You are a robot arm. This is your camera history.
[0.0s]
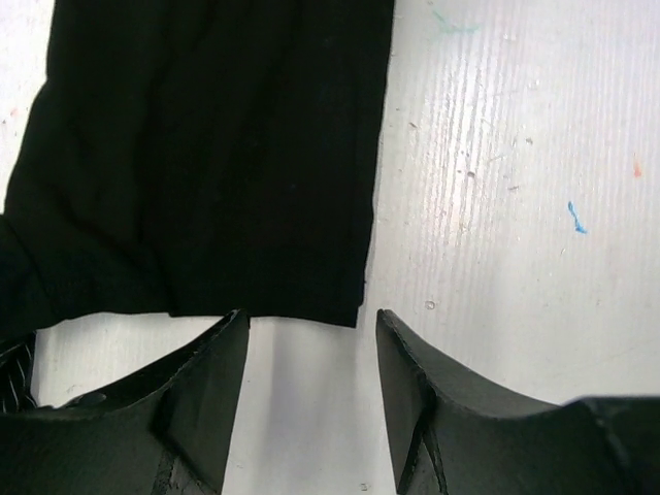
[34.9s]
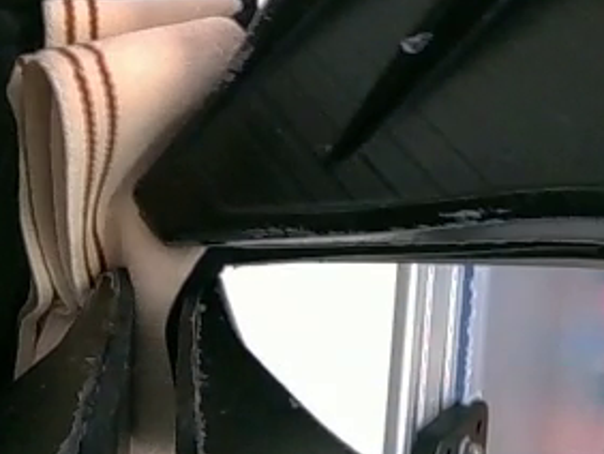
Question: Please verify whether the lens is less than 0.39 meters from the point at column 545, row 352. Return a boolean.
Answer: False

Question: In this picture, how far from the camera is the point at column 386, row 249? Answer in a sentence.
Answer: From where the picture was taken, the point at column 386, row 249 is about 0.133 meters away.

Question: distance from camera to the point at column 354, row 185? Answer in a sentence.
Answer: Looking through the camera, the point at column 354, row 185 is about 0.113 meters away.

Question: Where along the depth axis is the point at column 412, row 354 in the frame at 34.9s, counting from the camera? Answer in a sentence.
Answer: The point at column 412, row 354 in the frame at 34.9s lies at roughly 0.326 meters from the camera.

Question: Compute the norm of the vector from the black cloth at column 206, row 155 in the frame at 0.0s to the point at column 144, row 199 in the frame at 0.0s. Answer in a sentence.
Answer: As the crow flies, the black cloth at column 206, row 155 in the frame at 0.0s to the point at column 144, row 199 in the frame at 0.0s is 0.035 meters.

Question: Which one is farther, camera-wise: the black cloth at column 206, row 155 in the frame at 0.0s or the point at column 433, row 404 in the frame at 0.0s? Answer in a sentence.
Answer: Between the point at column 433, row 404 in the frame at 0.0s and the black cloth at column 206, row 155 in the frame at 0.0s, the one that lies farther from the camera is the black cloth at column 206, row 155 in the frame at 0.0s.

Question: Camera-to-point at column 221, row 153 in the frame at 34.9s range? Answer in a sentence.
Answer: The point at column 221, row 153 in the frame at 34.9s has a depth from the camera of 0.124 meters.

